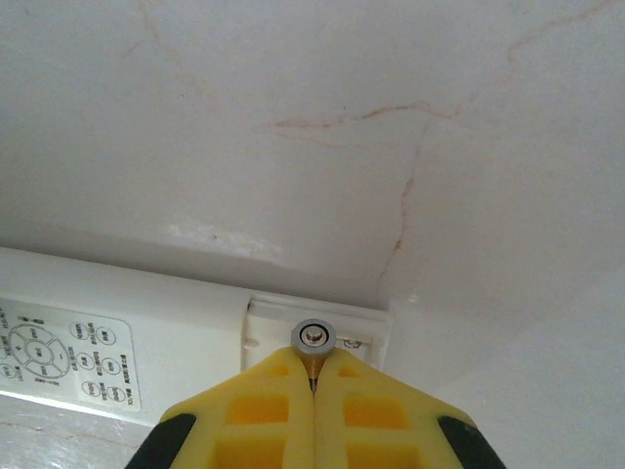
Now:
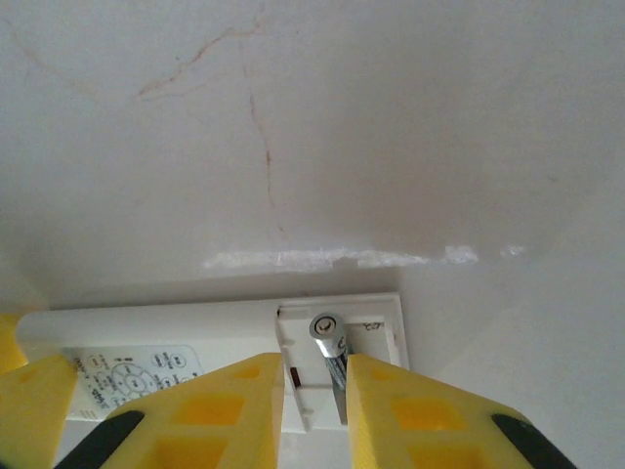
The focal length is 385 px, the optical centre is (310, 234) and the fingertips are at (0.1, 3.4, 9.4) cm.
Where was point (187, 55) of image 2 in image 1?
[359, 109]
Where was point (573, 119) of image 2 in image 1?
out of view
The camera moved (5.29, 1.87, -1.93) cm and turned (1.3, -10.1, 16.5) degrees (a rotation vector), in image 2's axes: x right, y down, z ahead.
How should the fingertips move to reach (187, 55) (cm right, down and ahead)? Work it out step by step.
Same point in image 1: (359, 109)
Lens distortion: small
Corrected for the turn = (359, 109) rotated by (-1.3, 10.1, -16.5) degrees = (391, 96)
Shift in x = 391 - 187 = 204 px
Pixels from centre = 391 - 310 = 81 px
Depth = (focal length · move right - pixels from centre · move ahead) / shift = (385 · 5.29 - 81 · (-1.93)) / 204 = (2036.65 - (-156.33)) / 204 = 2192.98 / 204 = 10.7 cm
Right of the camera = (x - centre x) · depth / focal length = (187 - 310) · 10.7 / 385 = -3.4 cm
Down from the camera = (y - centre y) · depth / focal length = (55 - 234) · 10.7 / 385 = -5.0 cm
Offset = (right, down, depth) - fingertips = (-3.4, -5.0, 10.7) - (0.1, 3.4, 9.4) = (-3.5, -8.4, 1.3) cm
Is that point where the fingertips would close? no
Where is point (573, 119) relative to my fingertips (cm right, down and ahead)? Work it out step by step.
Same point in image 1: out of view, so can't triangulate
Depth by eye ≈ 9.3 cm
Right of the camera = (x - centre x) · depth / focal length = (573 - 310) · 9.3 / 385 = 6.4 cm
Down from the camera = (y - centre y) · depth / focal length = (119 - 234) · 9.3 / 385 = -2.8 cm
Offset = (right, down, depth) - fingertips = (6.4, -2.8, 9.3) - (0.1, 3.4, 9.4) = (6.3, -6.2, -0.1) cm
Is that point where the fingertips would close? no
